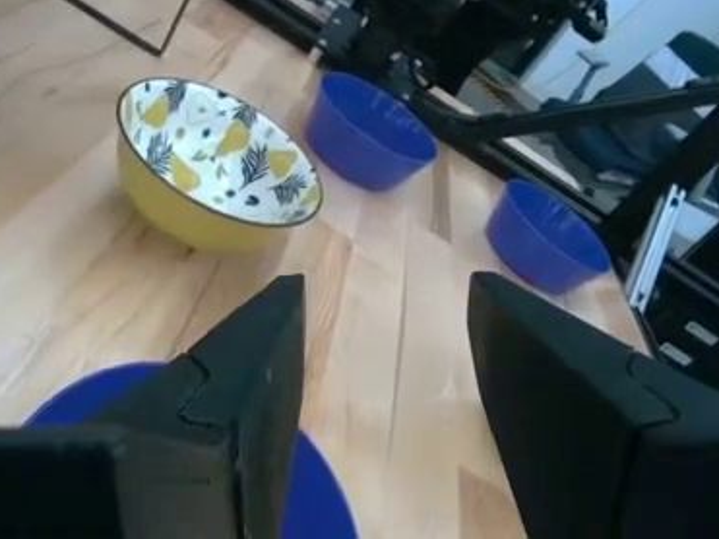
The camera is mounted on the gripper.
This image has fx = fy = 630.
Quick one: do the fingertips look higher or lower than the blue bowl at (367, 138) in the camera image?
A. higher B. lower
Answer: B
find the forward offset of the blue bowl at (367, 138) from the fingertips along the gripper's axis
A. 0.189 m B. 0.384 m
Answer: B
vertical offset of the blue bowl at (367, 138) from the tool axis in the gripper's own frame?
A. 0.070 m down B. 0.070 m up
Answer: A
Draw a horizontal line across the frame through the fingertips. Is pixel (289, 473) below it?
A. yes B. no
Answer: A
